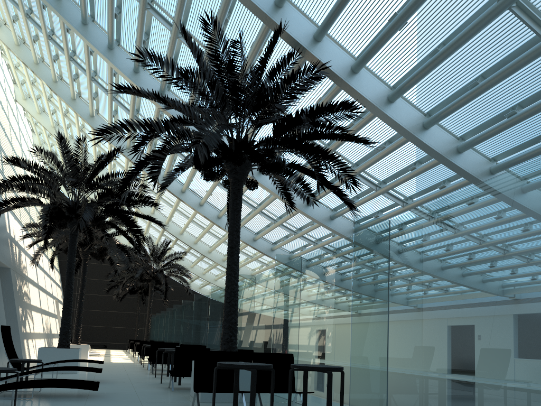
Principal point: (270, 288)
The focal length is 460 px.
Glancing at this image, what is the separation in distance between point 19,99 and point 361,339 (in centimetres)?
2560

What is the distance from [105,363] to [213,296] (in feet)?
21.2

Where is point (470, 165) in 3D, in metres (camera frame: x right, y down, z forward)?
(4.37, -2.68, 10.04)

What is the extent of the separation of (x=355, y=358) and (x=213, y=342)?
8.52 m

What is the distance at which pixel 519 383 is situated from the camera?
3.81m

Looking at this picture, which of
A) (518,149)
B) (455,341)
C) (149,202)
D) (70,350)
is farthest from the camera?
(149,202)

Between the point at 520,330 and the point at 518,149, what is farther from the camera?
the point at 518,149

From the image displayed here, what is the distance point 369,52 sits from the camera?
865 cm

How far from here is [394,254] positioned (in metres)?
5.68

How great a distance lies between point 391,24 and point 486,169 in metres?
4.00

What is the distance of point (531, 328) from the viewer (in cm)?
374

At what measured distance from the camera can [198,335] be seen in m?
16.3

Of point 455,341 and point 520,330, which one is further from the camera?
point 455,341

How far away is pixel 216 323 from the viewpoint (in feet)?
44.7

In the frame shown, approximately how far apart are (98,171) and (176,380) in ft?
21.7

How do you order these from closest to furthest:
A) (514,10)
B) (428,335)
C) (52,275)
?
1. (428,335)
2. (514,10)
3. (52,275)

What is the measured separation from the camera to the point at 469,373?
4.34 m

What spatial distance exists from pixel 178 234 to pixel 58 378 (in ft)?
53.2

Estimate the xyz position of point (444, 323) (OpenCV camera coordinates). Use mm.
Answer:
(1785, 354, 4724)

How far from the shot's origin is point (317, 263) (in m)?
7.81

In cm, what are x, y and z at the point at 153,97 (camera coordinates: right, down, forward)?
(-205, -334, 806)

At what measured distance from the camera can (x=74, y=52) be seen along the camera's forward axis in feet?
53.8

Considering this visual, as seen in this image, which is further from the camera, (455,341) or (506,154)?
(506,154)
